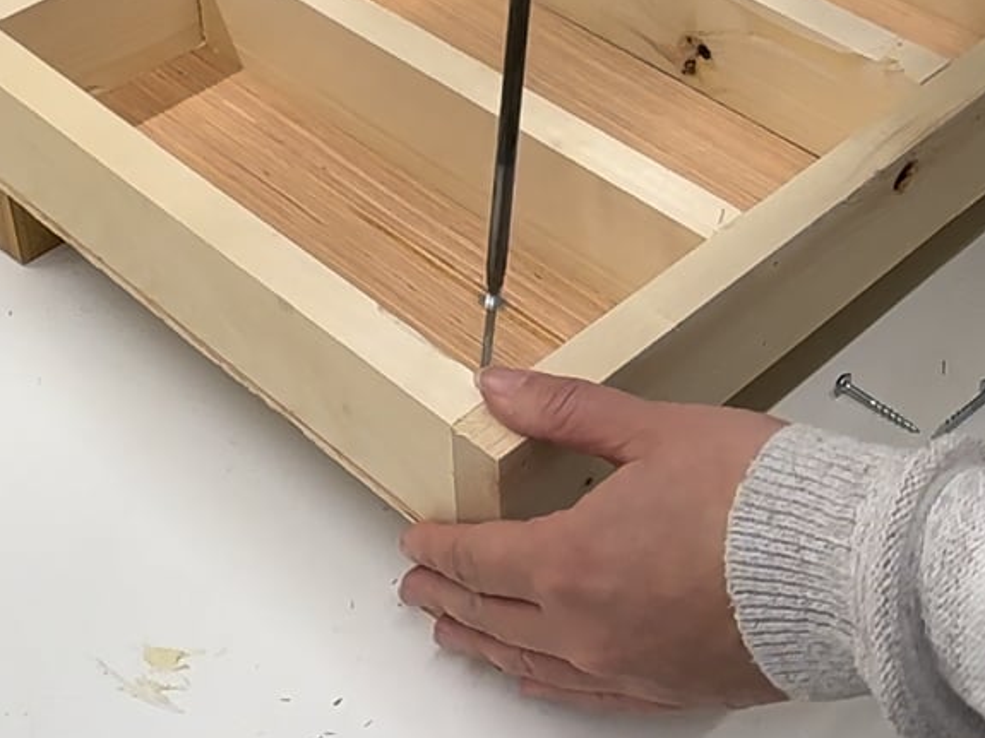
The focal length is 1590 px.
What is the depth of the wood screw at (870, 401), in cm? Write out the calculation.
Opposite edges: (833, 384), (920, 428)
Actual size ≈ 4.2 cm
Size in pixels = √((920 − 833)² + (428 − 384)²) = 97 px
Distance = focal length × actual size / size in pixels = 1590 × 4.2 / 97 = 68.8 cm
